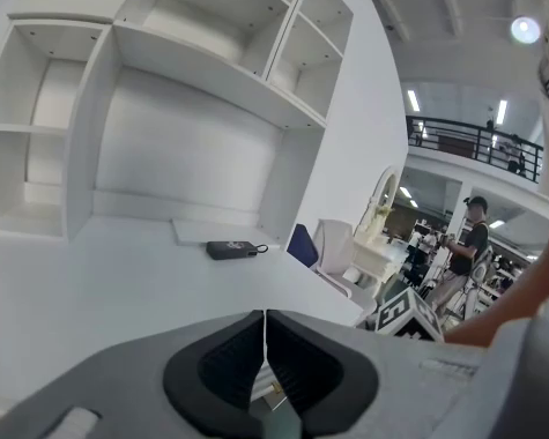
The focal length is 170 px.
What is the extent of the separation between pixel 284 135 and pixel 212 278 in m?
0.673

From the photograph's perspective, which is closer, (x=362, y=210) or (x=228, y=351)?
(x=228, y=351)

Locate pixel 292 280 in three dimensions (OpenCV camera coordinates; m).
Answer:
(0.056, 0.181, 0.503)

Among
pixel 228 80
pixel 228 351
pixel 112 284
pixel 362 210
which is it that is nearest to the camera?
pixel 228 351

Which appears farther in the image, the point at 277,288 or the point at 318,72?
the point at 318,72

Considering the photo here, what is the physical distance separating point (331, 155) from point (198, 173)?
79.7 cm

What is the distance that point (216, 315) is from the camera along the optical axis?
0.923ft

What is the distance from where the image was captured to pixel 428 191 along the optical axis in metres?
4.583

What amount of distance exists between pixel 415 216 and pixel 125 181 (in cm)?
715.9

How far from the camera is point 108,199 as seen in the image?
447mm

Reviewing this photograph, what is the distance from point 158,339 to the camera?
0.187 ft

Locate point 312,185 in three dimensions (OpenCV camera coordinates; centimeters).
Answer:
(22.9, -20.6, 103.1)

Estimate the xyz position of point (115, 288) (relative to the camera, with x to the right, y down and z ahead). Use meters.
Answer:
(-0.290, 0.124, 0.235)

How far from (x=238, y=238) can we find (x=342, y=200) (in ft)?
3.175

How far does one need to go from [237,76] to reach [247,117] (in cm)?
25.9

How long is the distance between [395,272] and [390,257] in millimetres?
468

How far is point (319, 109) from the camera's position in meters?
0.608

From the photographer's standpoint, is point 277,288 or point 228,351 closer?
point 228,351

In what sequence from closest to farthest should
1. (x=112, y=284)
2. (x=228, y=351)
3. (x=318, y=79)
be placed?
(x=228, y=351)
(x=112, y=284)
(x=318, y=79)

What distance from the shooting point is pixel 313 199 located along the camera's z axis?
1086 millimetres

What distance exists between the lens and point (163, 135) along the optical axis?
504 millimetres

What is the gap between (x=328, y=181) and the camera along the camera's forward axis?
3.656 feet

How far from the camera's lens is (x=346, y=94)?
0.927 metres
